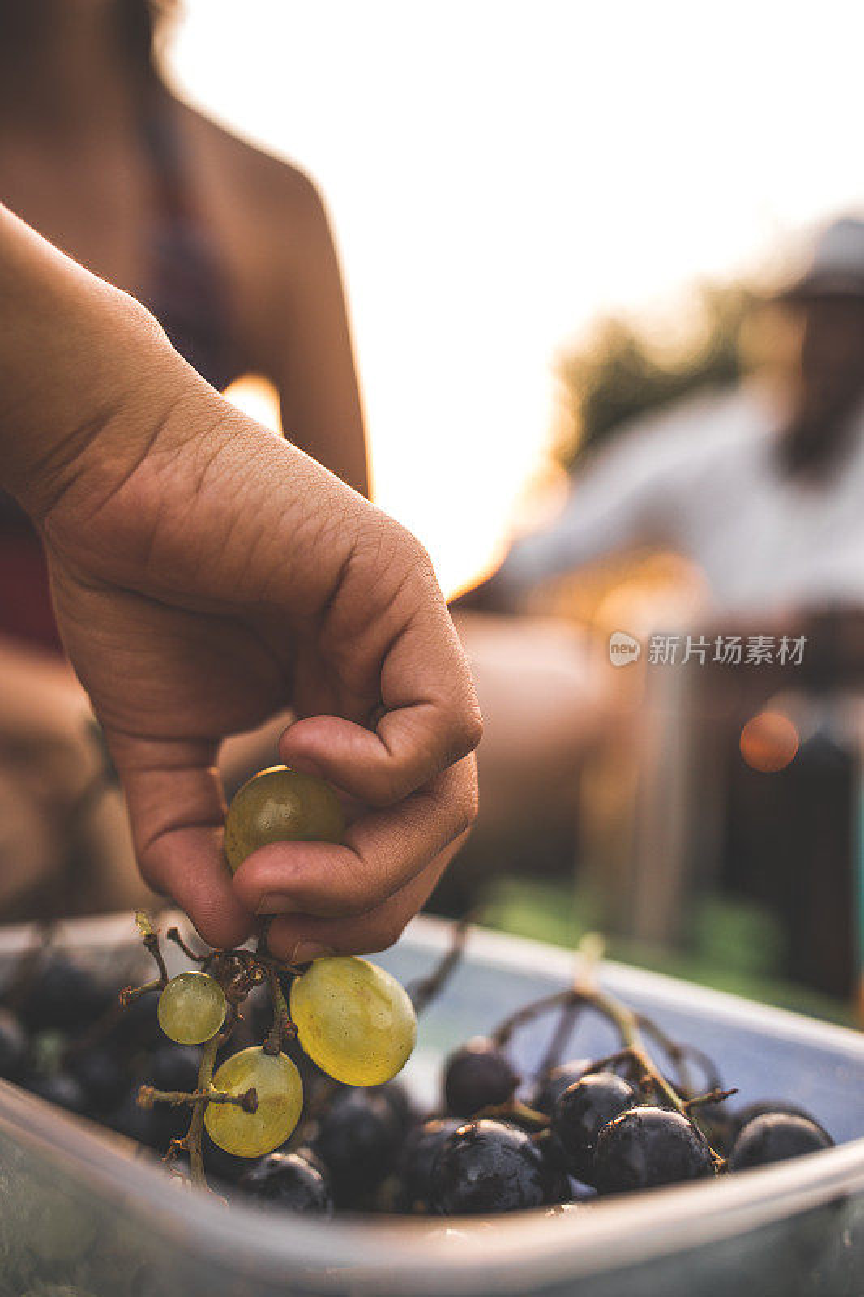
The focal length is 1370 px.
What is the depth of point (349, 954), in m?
0.23
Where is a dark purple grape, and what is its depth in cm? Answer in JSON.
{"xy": [649, 1151], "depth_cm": 21.7}
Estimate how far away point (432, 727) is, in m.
0.22
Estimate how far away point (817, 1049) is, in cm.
27.7
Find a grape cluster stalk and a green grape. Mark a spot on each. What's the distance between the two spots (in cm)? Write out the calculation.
Grape cluster stalk: at (234, 989), depth ≈ 21.5 cm
Green grape: at (354, 1020), depth ≈ 21.7 cm
Gap in the image plane ≈ 1.9 cm
Depth gap = 21.7 - 21.5 = 0.2 cm
Distance = sqrt(gap in the image plane^2 + depth gap^2) = sqrt(1.9^2 + 0.2^2) = 1.9 cm
